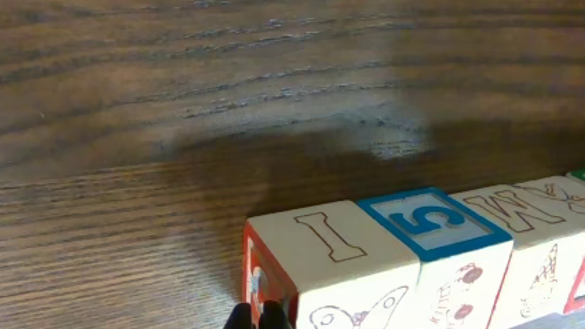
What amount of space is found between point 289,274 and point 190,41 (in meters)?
0.05

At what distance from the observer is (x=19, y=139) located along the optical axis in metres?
0.08

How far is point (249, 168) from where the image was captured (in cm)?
10.6

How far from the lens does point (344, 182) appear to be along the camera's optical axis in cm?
12.1

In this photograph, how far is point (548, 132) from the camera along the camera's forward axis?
15.2 cm

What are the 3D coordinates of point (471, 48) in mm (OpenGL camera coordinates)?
(47, 31, -123)

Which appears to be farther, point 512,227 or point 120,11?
point 512,227

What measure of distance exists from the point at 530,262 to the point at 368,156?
0.05m

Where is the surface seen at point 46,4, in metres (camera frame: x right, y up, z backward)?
(-0.043, 0.028, -0.075)

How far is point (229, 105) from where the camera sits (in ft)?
0.32

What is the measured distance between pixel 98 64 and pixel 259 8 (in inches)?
1.34

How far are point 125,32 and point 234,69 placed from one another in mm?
23

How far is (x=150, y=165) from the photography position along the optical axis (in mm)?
95

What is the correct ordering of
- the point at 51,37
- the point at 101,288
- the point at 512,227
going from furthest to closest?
the point at 512,227
the point at 101,288
the point at 51,37

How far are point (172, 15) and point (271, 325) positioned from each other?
0.06 metres

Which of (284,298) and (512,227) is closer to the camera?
(284,298)

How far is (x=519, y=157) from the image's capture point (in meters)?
0.15

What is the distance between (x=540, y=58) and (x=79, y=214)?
0.436 ft

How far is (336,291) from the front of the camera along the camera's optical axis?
0.301ft

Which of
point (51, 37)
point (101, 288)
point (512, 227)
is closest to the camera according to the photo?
point (51, 37)

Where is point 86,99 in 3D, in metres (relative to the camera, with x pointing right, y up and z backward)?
(-0.040, 0.013, -0.084)

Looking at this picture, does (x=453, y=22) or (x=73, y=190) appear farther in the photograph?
(x=453, y=22)

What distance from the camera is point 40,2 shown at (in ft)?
0.24
